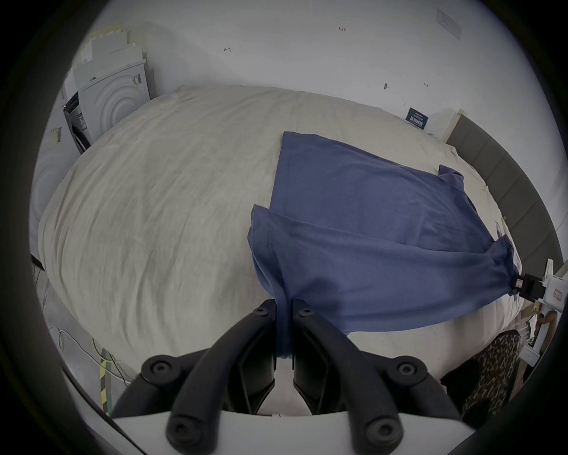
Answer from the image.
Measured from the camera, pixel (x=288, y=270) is 14.9 cm away.
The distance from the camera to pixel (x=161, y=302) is 13.5 cm.
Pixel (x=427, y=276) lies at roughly 16.7 cm from the camera.
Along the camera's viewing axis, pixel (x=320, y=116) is 43.0 cm out.
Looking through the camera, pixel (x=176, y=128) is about 33.3 cm away.
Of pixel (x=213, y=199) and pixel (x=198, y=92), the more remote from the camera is pixel (x=198, y=92).
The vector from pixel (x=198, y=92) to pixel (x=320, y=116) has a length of 67.8 cm.
